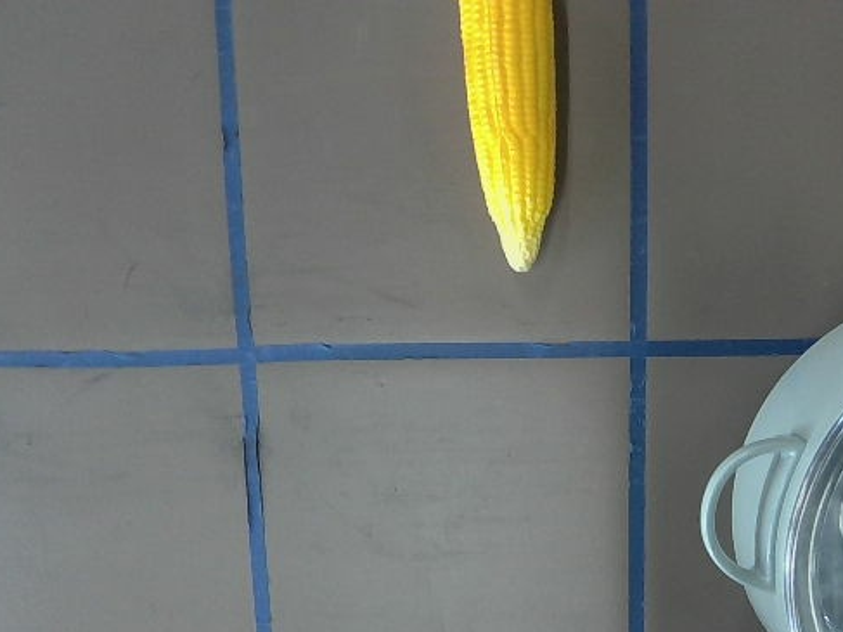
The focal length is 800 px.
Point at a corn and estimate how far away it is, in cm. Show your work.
Pixel: (511, 122)
Edge pixels: (471, 137), (556, 134)
Apparent span = √((556 - 471)² + (137 - 134)²) = 85 px
Real span ≈ 4.7 cm
Distance = focal length · real span / apparent span = 800 · 4.7 / 85 = 44.2 cm
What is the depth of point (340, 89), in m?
0.468
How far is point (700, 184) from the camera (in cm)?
46.5
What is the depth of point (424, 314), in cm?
48.4
